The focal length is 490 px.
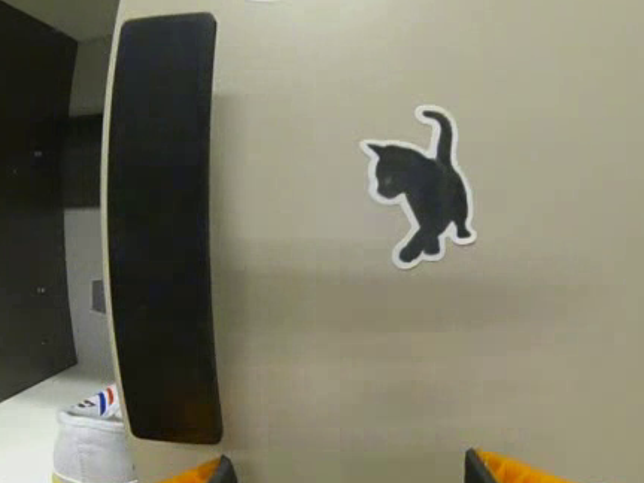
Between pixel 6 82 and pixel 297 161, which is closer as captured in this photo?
pixel 297 161

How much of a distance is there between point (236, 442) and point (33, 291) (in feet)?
1.34

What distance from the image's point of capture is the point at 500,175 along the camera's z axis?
6.03 inches

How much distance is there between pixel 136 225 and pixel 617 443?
210mm

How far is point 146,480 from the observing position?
16.8 centimetres

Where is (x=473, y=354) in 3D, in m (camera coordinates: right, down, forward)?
(0.054, 0.046, 0.159)

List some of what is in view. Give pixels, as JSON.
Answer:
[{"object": "shoe", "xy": [93, 449]}]

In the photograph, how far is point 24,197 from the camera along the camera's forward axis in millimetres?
438

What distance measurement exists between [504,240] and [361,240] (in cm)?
5.0

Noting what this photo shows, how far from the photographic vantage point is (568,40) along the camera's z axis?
0.15m

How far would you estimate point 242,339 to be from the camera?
16.0 centimetres

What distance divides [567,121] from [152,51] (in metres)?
0.14

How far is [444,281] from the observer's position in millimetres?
157

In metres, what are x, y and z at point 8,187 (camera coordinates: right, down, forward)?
(-0.325, -0.062, 0.411)

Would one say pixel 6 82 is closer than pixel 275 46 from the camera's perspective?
No

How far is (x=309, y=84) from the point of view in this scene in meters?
0.15

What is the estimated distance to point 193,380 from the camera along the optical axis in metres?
0.12
